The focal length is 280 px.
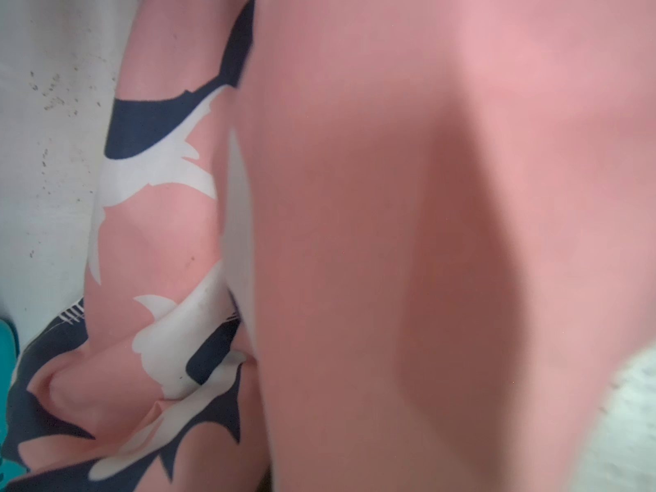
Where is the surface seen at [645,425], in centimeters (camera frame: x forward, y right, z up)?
(8.1, 9.4, -5.0)

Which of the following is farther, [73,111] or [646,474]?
[73,111]

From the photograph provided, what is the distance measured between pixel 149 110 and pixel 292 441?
0.433ft

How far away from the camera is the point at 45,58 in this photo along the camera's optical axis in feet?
0.59

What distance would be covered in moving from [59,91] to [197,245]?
0.526 feet

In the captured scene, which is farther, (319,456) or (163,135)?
(163,135)

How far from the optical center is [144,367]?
118 mm

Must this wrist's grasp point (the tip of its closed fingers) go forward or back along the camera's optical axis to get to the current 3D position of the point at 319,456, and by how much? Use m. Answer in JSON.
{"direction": "back", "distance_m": 0.027}

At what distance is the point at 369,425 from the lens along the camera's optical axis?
0.266 feet

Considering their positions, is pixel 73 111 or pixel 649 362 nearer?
pixel 649 362

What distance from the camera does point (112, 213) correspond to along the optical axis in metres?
0.12

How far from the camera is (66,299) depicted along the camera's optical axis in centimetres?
19.0

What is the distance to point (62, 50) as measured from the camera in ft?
0.56

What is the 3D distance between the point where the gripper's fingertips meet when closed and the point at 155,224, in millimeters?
94

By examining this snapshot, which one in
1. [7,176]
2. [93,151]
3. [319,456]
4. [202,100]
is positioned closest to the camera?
[319,456]

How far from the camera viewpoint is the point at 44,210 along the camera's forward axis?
19.4 cm

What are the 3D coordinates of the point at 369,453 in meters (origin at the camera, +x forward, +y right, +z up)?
(0.075, 0.011, -0.053)

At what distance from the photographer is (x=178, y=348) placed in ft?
0.39

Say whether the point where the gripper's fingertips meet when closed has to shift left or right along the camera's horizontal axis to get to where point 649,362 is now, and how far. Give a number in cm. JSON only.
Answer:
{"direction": "right", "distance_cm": 9.2}

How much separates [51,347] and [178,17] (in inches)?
6.68

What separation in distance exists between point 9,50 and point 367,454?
0.32 metres

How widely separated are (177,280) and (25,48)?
0.21 m

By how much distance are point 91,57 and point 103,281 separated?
5.23 inches

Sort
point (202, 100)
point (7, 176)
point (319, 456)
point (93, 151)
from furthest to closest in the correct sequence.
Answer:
1. point (7, 176)
2. point (93, 151)
3. point (202, 100)
4. point (319, 456)

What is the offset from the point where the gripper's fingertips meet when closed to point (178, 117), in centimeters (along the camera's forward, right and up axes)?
(2.0, -6.4, 10.0)

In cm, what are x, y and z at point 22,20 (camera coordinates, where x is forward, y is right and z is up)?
(18.6, -20.6, 14.2)

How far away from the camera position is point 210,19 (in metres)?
0.11
